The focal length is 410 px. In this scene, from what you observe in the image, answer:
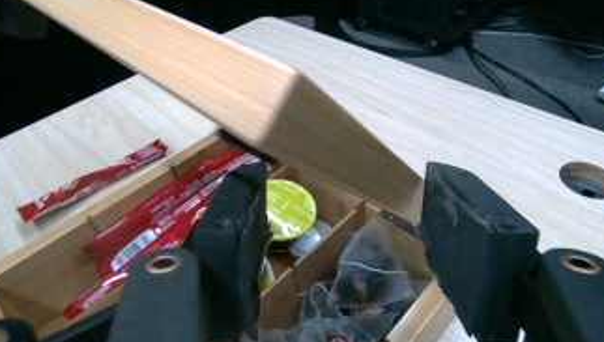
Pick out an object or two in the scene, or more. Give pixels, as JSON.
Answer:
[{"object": "lid", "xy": [195, 62]}]

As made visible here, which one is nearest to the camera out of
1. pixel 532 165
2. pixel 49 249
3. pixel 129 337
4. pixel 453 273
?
pixel 129 337

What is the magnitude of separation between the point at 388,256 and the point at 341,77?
0.344 meters

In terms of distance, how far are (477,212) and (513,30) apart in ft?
7.228

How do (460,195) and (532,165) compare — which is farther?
(532,165)

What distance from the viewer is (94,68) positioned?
3.789ft

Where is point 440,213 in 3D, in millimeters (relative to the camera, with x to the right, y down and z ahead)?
(30, 9, 86)

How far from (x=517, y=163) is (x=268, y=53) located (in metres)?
0.378

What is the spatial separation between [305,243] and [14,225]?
0.300 m

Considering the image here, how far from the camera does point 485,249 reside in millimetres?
69

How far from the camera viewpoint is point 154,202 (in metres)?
0.304

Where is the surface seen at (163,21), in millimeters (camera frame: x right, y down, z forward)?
(-27, -30, 80)

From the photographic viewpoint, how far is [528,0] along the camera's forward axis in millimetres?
1877

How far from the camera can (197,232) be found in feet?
0.231

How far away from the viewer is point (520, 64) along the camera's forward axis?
5.592 feet

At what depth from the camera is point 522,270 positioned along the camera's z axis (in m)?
0.069

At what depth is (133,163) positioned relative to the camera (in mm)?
433

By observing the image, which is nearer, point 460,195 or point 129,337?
point 129,337
